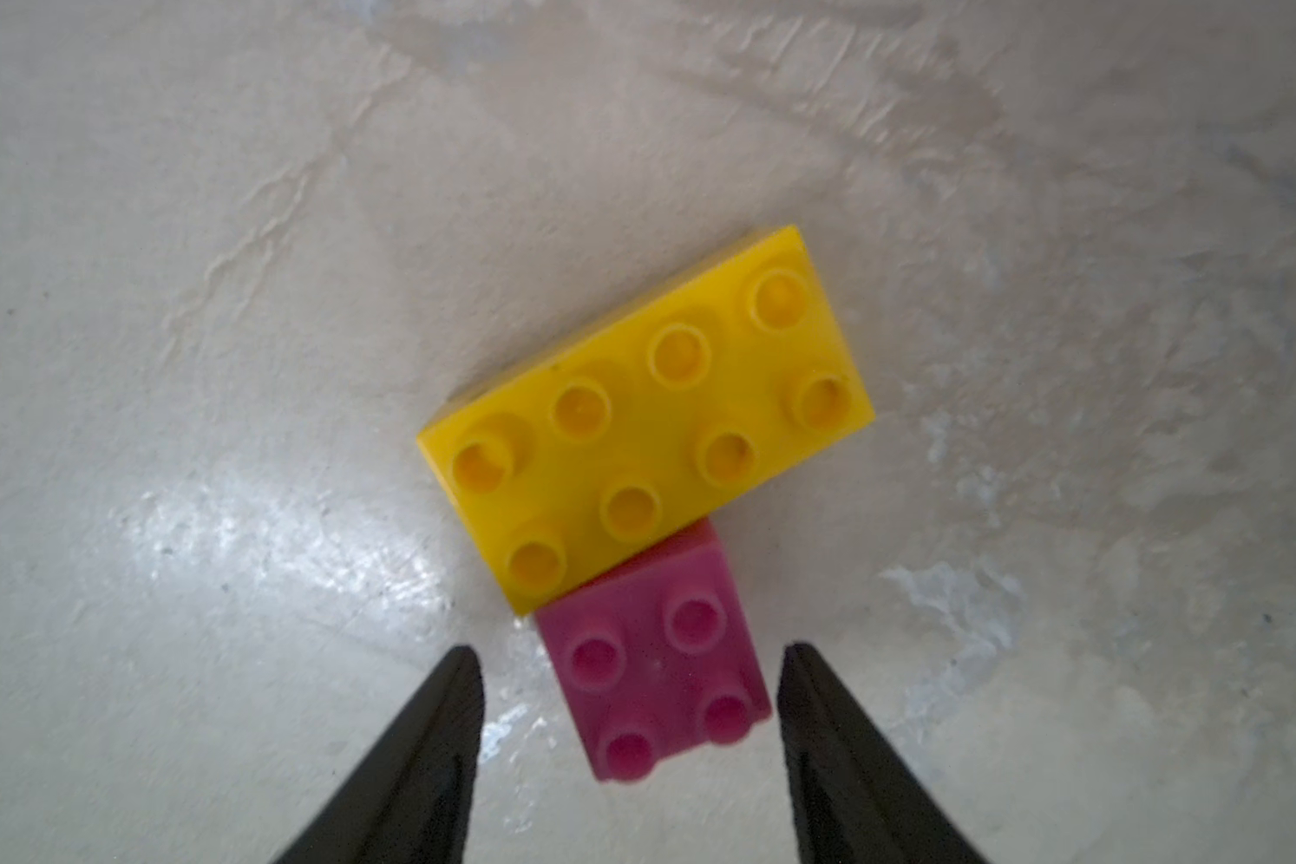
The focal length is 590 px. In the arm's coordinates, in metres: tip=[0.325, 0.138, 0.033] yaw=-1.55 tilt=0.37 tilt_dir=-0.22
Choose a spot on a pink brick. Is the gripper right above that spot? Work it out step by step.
Pink brick: at (657, 676)
Where the gripper would land: (633, 686)
Gap right in the image ≈ 0.004 m
Gap up in the image ≈ 0.001 m
Image right, in the arm's axes = (cos(yaw), sin(yaw)) = (cos(-1.55), sin(-1.55)) = (0.021, -1.000)
Image up, in the arm's axes = (-sin(yaw), cos(yaw)) = (1.000, 0.021)
Move = gap right × image right + gap up × image up = 0.004 × (0.021, -1.000) + 0.001 × (1.000, 0.021) = (0.001, -0.004) m
New position = tip + move = (0.325, 0.138) + (0.001, -0.004) = (0.326, 0.134) m
Distance to move = √(0.001² + (-0.004)²) = 0.004 m
Lined up (within 0.02 m)? 0.004 < 0.02, so yes
